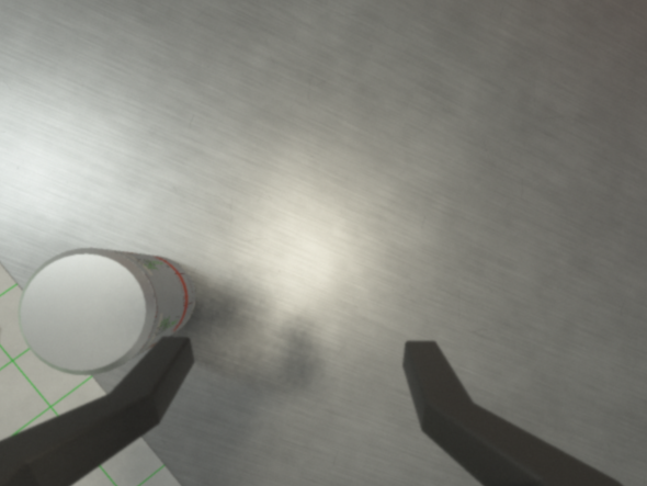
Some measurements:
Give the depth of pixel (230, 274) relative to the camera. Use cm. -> 30.1 centimetres.
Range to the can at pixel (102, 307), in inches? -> 7.2 inches.
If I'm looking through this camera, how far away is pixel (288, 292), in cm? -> 30.8 centimetres.
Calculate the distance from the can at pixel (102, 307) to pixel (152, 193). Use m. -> 0.144 metres.
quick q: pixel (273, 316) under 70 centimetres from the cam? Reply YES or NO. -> YES.
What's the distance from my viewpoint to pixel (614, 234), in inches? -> 14.4 inches.
